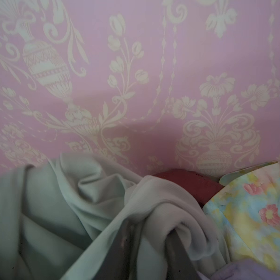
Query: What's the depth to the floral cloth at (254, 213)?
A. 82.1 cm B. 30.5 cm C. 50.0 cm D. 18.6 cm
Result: B.
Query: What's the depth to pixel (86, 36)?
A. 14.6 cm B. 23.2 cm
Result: B.
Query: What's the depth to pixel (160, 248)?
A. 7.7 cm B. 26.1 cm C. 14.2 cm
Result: A.
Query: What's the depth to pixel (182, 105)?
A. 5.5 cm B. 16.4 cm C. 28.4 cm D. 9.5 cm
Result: C.
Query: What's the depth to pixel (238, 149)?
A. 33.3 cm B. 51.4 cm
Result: A.
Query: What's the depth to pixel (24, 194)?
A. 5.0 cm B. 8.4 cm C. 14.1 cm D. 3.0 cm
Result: C.
